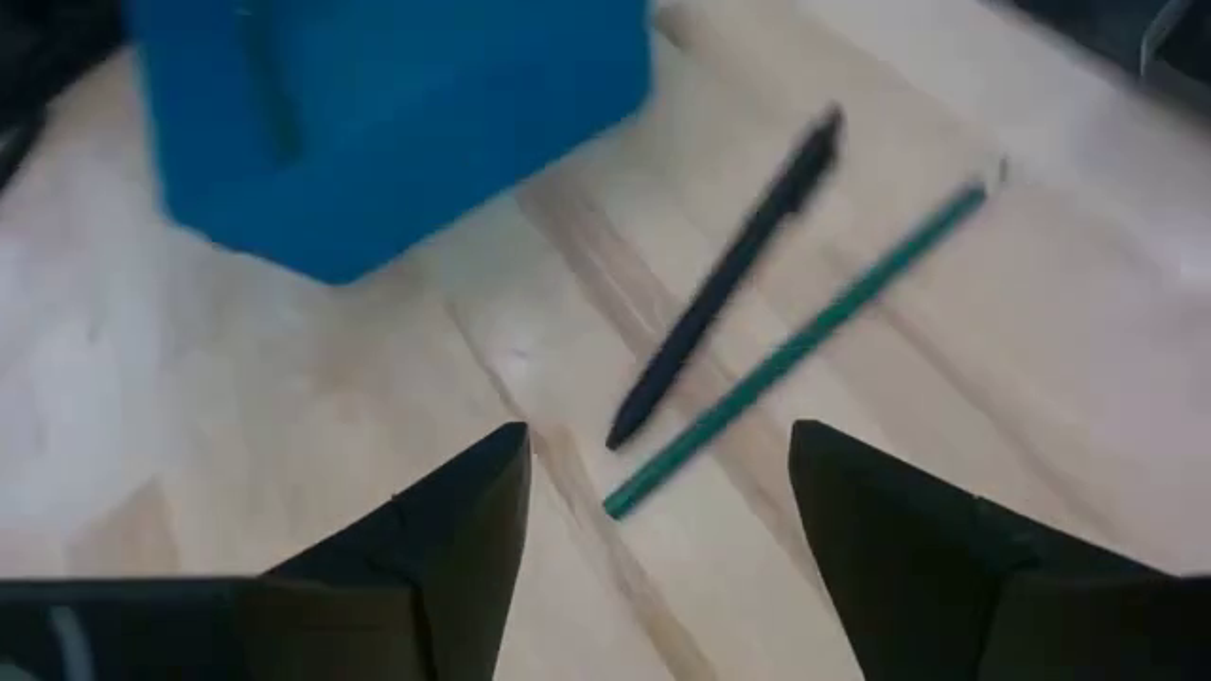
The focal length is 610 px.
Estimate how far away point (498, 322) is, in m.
0.222
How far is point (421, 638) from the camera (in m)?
0.060
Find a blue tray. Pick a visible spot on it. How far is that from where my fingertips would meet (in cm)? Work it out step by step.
Where the fingertips would meet: at (667, 453), depth ≈ 11.0 cm
Blue tray: at (388, 114), depth ≈ 19.0 cm
Forward = object depth - fingertip depth = 19.0 - 11.0 = 8.0 cm
Right of the fingertips ≈ -7.9 cm
Down from the fingertips ≈ -9.2 cm
Distance = √(forward² + right² + down²) = √(8.0² + (-7.9)² + (-9.2)²) = 14.5 cm
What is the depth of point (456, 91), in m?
0.194
